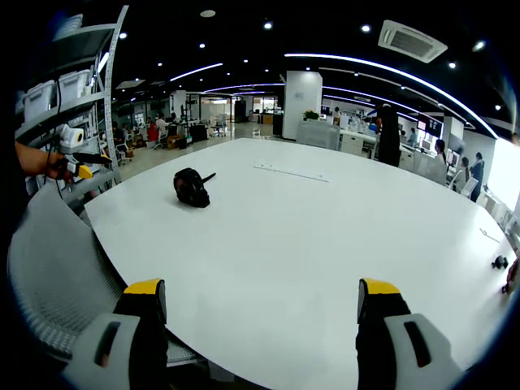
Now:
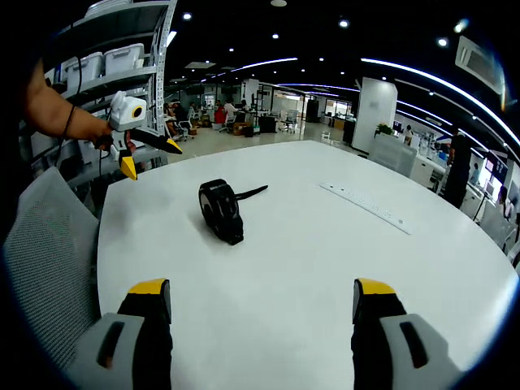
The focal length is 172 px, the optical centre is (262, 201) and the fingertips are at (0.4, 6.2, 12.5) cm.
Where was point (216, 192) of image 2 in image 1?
[188, 174]
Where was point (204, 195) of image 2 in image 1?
[179, 179]
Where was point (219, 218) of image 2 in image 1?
[192, 190]
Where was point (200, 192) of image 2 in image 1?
[175, 179]
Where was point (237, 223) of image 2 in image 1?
[204, 193]
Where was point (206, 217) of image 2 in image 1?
[181, 195]
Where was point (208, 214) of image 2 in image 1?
[184, 190]
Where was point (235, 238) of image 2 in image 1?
[204, 203]
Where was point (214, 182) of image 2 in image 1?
[184, 170]
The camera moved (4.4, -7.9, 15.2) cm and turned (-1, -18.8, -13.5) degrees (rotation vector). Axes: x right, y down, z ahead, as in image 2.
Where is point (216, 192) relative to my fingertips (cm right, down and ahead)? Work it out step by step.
Match in image 1: (188, 174)
Lens distortion: too large to triangulate
Estimated depth ≈ 25.4 cm
Right of the camera ≈ -7.0 cm
Down from the camera ≈ -1.5 cm
From the fingertips = (right, down, depth) - fingertips = (-7.0, -1.5, 25.4) - (0.4, 6.2, 12.5) = (-7.4, -7.7, 12.9) cm
Is that point where the fingertips would close? no
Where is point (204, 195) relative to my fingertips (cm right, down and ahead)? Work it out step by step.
Match in image 1: (179, 179)
Lens distortion: too large to triangulate
Estimated depth ≈ 26.8 cm
Right of the camera ≈ -9.4 cm
Down from the camera ≈ -1.0 cm
From the fingertips = (right, down, depth) - fingertips = (-9.4, -1.0, 26.8) - (0.4, 6.2, 12.5) = (-9.8, -7.2, 14.3) cm
Is that point where the fingertips would close? no
